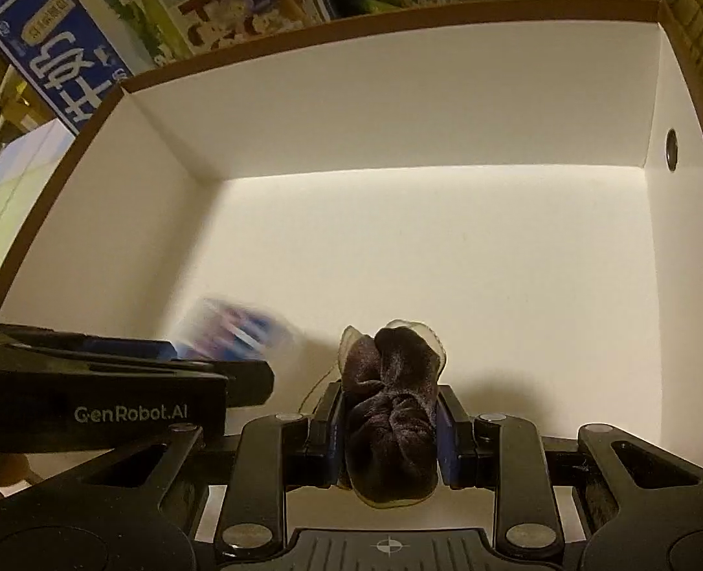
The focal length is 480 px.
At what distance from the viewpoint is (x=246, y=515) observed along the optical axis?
2.49 inches

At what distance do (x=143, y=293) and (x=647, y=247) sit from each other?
0.336 m

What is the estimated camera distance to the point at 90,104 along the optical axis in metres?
0.398

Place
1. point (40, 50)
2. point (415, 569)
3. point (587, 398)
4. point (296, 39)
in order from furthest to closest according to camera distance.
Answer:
point (40, 50) > point (296, 39) > point (587, 398) > point (415, 569)

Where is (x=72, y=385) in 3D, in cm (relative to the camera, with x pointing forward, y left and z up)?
(10.3, 6.8, -2.4)

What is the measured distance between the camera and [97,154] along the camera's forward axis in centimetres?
29.2

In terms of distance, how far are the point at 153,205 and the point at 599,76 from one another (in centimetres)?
31.3

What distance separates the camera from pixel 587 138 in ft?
0.818

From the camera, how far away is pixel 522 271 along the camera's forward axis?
25.3 cm

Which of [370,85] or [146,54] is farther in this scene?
[146,54]

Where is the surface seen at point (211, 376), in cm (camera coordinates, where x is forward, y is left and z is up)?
(14.1, 4.2, -2.7)

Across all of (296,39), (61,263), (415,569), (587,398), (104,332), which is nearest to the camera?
(415,569)

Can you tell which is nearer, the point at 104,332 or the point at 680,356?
the point at 680,356

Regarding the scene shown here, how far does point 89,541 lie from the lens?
52 mm

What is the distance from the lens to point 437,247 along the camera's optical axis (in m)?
0.280

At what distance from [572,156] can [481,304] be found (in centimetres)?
10.9

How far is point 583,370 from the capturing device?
0.216 meters

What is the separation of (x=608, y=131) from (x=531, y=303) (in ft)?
0.362

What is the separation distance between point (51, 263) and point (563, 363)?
11.84 inches

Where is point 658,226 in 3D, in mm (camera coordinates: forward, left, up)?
(223, -164, 32)

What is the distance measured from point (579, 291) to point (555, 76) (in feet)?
0.374

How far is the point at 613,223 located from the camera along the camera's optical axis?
24.6cm

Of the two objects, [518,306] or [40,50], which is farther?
[40,50]
